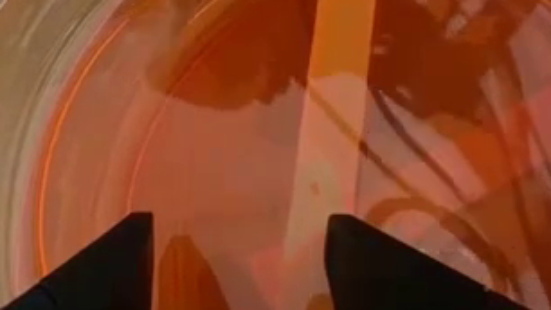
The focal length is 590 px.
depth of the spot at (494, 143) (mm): 131
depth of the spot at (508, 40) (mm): 139
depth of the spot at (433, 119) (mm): 133
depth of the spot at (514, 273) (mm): 120
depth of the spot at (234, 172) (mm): 134
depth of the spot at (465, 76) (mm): 137
